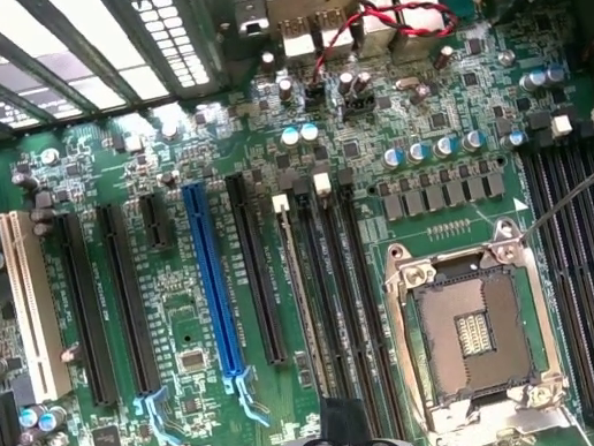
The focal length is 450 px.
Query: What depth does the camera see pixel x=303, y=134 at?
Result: ~21.5 cm
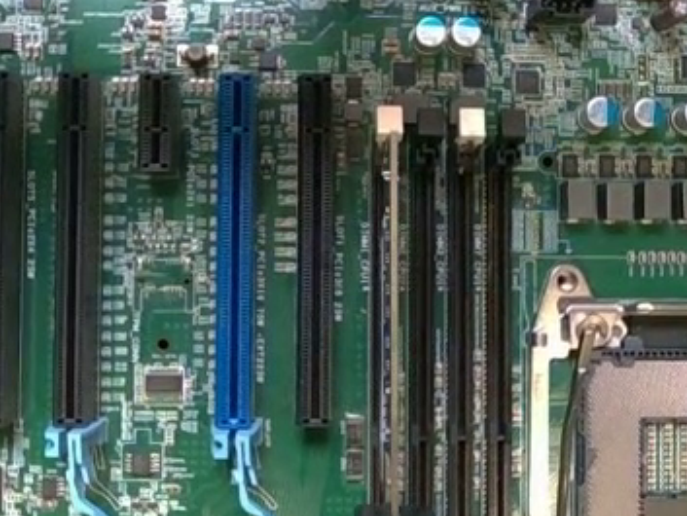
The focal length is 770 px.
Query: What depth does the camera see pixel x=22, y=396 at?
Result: ~20.0 cm
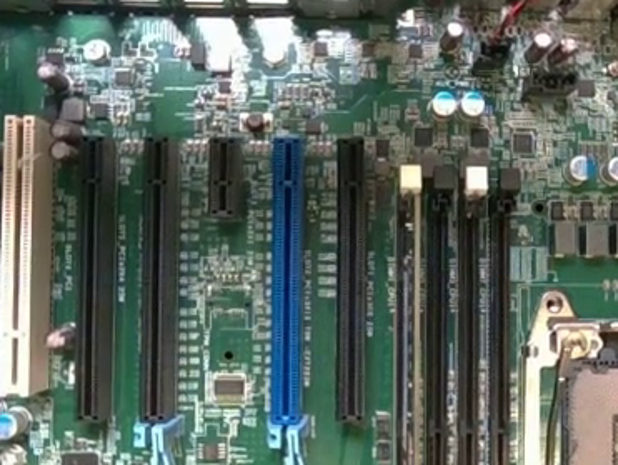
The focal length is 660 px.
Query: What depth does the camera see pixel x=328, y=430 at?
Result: ~21.3 cm
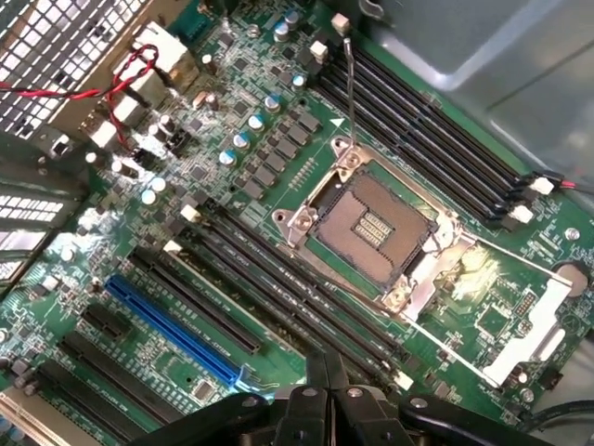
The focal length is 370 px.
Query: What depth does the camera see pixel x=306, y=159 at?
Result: ~21.7 cm
